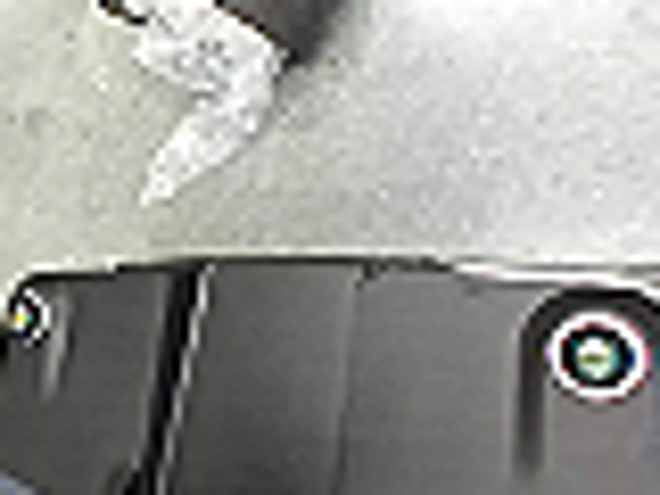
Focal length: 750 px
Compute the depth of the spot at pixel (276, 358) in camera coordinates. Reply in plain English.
The spot at pixel (276, 358) lies at roughly 67.2 cm from the camera.
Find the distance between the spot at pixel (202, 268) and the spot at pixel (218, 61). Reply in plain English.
The segment joining the spot at pixel (202, 268) and the spot at pixel (218, 61) has a length of 29.3 cm.
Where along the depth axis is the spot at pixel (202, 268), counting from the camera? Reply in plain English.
The spot at pixel (202, 268) appears at a camera distance of 74.2 cm.
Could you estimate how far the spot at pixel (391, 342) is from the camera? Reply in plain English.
The estimated depth of the spot at pixel (391, 342) from the camera is 58.7 cm.
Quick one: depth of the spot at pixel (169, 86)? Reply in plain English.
The spot at pixel (169, 86) lies at roughly 104.5 cm from the camera.
